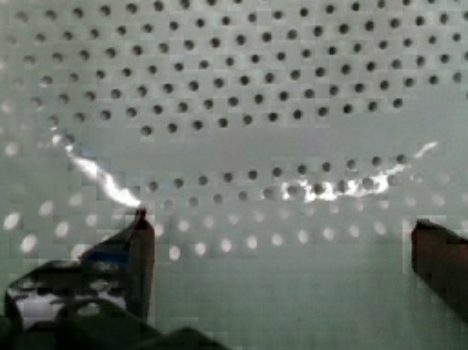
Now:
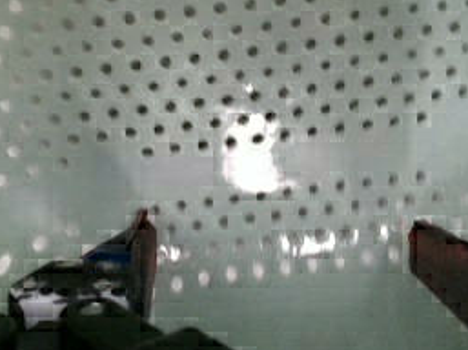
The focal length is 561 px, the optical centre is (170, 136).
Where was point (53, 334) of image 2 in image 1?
on the gripper
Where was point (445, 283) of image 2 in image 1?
on the gripper
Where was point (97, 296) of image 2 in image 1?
on the gripper
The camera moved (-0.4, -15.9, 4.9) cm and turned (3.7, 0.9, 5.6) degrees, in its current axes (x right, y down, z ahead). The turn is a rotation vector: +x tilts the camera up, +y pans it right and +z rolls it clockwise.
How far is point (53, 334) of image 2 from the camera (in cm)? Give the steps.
Match in image 1: it moves with the camera, so can't triangulate
Depth ≈ 10.3 cm
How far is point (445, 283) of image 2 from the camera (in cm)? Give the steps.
Match in image 1: it moves with the camera, so can't triangulate
Depth ≈ 15.4 cm
